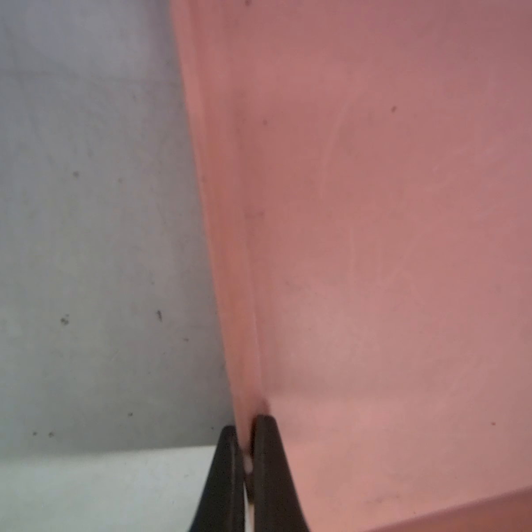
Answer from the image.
(1) Relative to the gripper, how far over to the left or right is the orange tray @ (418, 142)?
Solution: 4.6 centimeters right.
(2) Along the tool's pointing axis, how far past the tip is the orange tray?
Solution: Estimated 1.4 centimeters.
